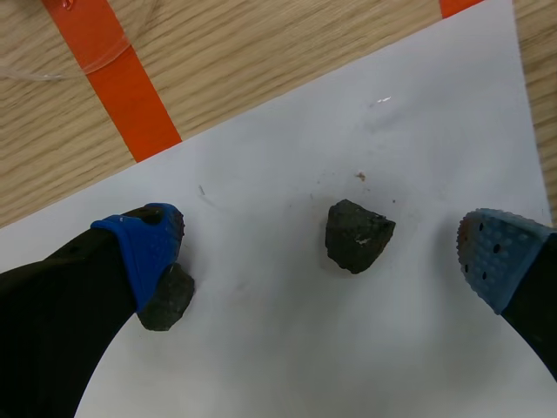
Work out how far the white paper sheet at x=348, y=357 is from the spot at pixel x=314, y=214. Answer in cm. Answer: 7.1
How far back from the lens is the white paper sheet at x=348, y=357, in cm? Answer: 15.5
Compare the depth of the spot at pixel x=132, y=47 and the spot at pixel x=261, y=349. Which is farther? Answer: spot at pixel x=261, y=349
